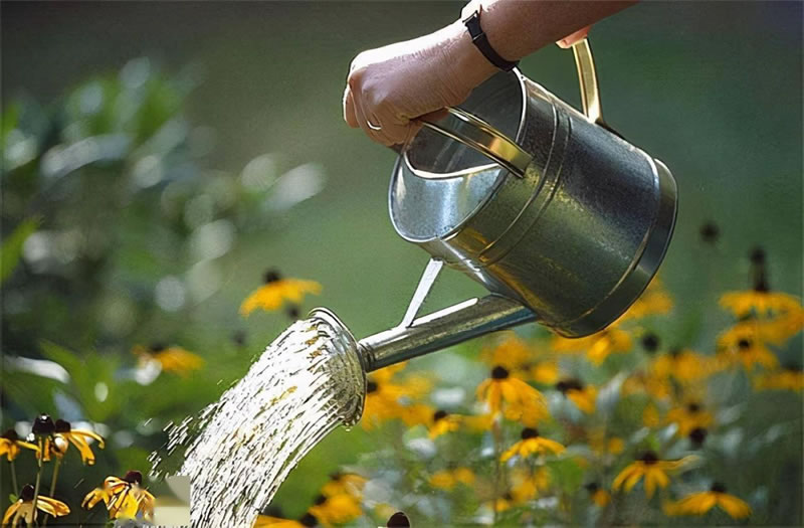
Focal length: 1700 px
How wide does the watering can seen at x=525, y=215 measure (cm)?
Roughly 21.4 cm.
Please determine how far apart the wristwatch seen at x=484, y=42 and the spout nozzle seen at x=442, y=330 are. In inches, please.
Somewhere around 10.1 in.
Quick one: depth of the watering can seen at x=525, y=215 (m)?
I'd estimate 1.345 m.
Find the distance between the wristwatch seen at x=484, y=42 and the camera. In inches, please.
Estimated at 49.8 in.
